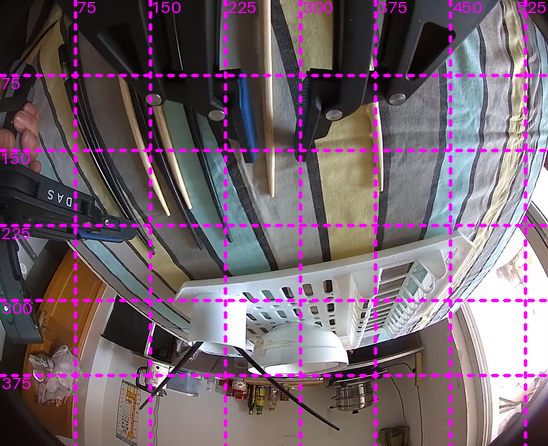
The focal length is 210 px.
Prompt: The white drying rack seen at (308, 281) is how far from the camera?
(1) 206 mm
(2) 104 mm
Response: (1)

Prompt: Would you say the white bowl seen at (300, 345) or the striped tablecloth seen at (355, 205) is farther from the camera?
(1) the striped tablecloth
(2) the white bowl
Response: (2)

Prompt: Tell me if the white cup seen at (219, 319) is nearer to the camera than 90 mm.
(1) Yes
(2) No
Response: (2)

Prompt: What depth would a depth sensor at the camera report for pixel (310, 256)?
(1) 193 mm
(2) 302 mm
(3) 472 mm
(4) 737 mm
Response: (1)

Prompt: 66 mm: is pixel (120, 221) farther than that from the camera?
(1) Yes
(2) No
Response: (1)

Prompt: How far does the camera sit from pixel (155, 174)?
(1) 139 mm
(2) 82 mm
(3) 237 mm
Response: (1)

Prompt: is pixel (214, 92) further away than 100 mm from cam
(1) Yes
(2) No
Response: (2)

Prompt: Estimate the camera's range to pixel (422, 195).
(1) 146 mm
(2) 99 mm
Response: (1)

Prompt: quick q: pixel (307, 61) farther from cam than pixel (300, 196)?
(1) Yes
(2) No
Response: (2)

